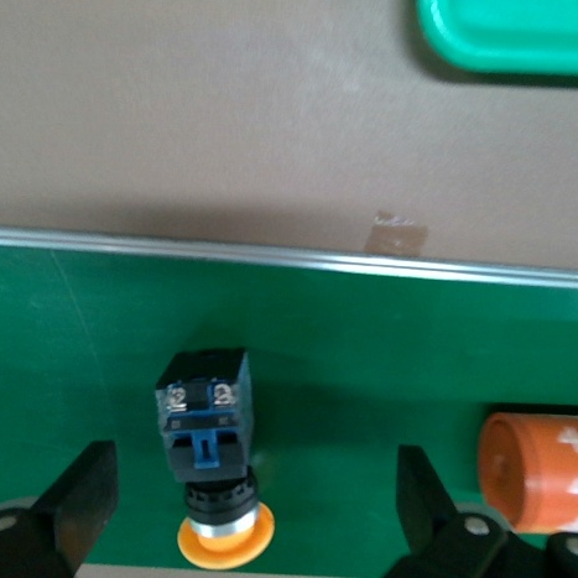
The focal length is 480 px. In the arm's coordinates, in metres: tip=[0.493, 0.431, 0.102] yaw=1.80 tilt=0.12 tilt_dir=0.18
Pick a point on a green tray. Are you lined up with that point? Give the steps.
Green tray: at (494, 27)
Going straight down, the gripper lands at: (266, 402)
Offset right in the picture ≈ 0.108 m
Offset up in the picture ≈ 0.160 m
Picture right, in the arm's axes = (cos(yaw), sin(yaw)) = (cos(1.80), sin(1.80)) = (-0.227, 0.974)
Picture up, in the arm's axes = (-sin(yaw), cos(yaw)) = (-0.974, -0.227)
Move = offset right × picture right + offset up × picture up = 0.108 × (-0.227, 0.974) + 0.160 × (-0.974, -0.227) = (-0.180, 0.069) m
Target = tip + move = (0.493, 0.431) + (-0.180, 0.069) = (0.313, 0.500) m
Distance to move = √((-0.180)² + 0.069²) = 0.193 m
Lined up (within 0.02 m)? 0.193 ≥ 0.02, so no
